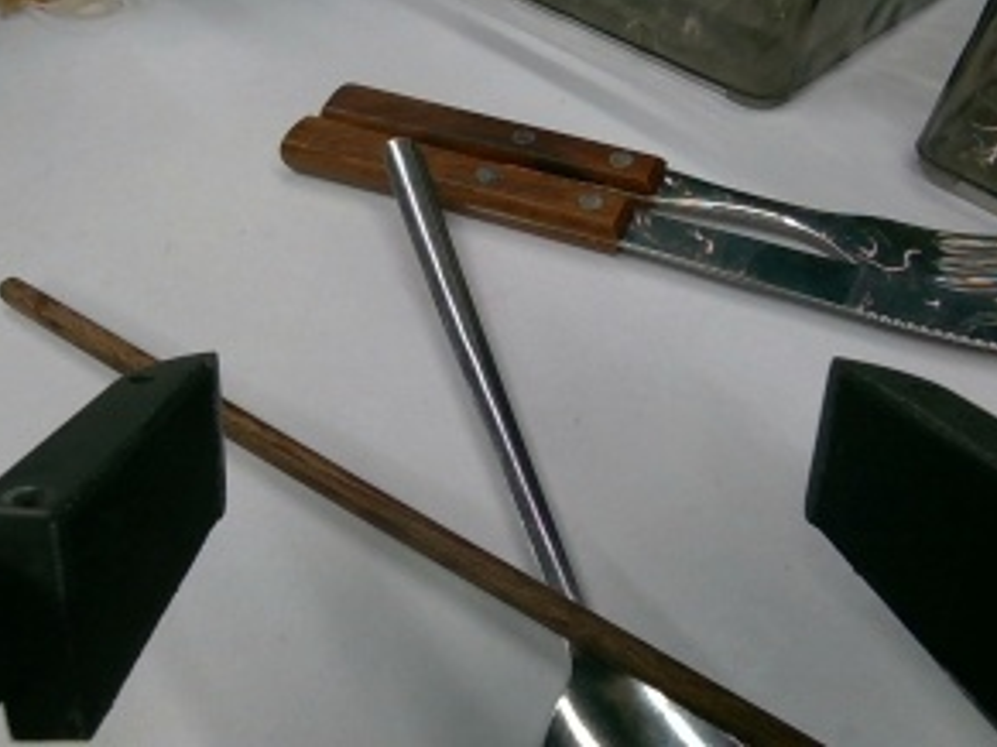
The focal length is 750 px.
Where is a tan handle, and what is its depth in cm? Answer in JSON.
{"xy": [464, 131], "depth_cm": 20.0}
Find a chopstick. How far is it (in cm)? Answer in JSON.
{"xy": [344, 488], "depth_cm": 14.4}
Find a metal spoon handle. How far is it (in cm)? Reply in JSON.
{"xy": [402, 155], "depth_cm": 19.3}
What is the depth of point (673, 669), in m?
0.118
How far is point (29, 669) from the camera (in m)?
0.063
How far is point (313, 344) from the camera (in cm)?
17.1
